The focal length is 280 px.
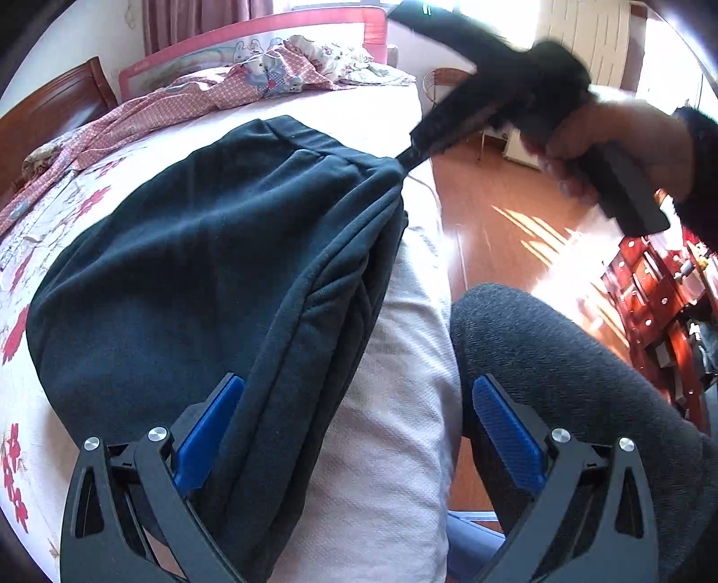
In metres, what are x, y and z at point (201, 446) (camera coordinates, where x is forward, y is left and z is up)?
(0.069, 0.051, -0.047)

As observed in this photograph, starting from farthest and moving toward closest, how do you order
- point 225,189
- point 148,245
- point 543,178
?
1. point 543,178
2. point 225,189
3. point 148,245

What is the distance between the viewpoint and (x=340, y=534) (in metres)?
0.10

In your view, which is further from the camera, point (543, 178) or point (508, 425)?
point (543, 178)

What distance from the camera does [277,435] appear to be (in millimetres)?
96

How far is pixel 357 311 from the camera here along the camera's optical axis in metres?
0.14

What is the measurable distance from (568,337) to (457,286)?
780mm

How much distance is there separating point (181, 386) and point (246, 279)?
7.2 centimetres

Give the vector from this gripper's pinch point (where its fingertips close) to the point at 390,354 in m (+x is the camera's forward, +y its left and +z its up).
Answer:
(0.043, -0.020, 0.000)

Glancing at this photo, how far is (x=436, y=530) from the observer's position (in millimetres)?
109

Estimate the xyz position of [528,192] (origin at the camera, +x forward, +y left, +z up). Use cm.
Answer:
(138.3, -104.7, 67.6)

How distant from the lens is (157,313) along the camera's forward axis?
0.14 m

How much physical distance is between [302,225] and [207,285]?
0.07 metres

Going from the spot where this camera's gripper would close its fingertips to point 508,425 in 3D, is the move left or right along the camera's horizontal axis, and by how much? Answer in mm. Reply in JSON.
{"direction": "right", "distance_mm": 49}

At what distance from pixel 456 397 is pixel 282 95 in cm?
82.8

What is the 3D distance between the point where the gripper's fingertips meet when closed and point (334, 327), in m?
0.03

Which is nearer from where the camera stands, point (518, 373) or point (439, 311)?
point (518, 373)

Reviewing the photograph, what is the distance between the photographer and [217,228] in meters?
0.15

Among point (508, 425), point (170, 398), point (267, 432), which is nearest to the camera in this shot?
point (508, 425)

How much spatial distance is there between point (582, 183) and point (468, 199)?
1.28m

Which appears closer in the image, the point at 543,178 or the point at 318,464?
the point at 318,464

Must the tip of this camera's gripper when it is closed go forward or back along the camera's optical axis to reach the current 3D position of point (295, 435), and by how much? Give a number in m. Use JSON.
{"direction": "back", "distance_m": 0.031}

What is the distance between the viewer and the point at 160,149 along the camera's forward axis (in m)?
0.42

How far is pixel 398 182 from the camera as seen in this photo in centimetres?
17.8

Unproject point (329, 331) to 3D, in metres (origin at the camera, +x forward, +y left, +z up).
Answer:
(0.122, 0.013, -0.013)

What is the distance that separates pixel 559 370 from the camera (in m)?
0.14

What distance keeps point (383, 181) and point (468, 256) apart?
927mm
